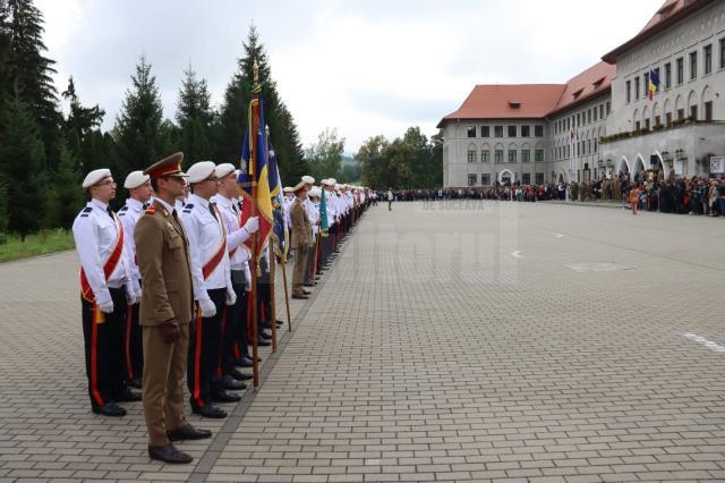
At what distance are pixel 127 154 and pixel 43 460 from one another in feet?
84.5

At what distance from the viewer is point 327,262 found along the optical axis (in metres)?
18.1

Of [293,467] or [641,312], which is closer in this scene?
[293,467]

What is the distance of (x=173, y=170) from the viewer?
507 cm

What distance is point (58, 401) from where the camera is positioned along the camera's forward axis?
20.9 feet

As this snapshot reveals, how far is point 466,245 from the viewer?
73.4ft

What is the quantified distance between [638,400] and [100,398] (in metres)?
4.45

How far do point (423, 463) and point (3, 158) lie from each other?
26518 mm

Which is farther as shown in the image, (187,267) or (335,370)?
(335,370)

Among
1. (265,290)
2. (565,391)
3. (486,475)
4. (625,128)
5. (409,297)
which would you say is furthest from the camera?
(625,128)

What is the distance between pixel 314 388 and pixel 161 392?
198cm

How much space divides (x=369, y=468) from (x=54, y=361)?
466cm

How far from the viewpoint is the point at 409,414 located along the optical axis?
19.3ft

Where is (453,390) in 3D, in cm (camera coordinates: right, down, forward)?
(81, 132, 652)

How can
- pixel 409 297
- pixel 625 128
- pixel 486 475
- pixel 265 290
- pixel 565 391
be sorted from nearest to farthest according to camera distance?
pixel 486 475
pixel 565 391
pixel 265 290
pixel 409 297
pixel 625 128

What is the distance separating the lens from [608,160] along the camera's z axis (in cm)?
6075

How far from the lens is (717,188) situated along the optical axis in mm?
34344

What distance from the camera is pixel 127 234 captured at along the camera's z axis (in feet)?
21.6

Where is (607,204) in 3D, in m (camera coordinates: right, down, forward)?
(17.34, -2.60, 51.97)

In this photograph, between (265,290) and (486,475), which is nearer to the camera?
(486,475)

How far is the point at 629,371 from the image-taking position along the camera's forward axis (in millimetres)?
7082

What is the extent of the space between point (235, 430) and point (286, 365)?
206 centimetres

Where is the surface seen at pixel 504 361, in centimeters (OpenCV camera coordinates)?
(147, 123, 758)
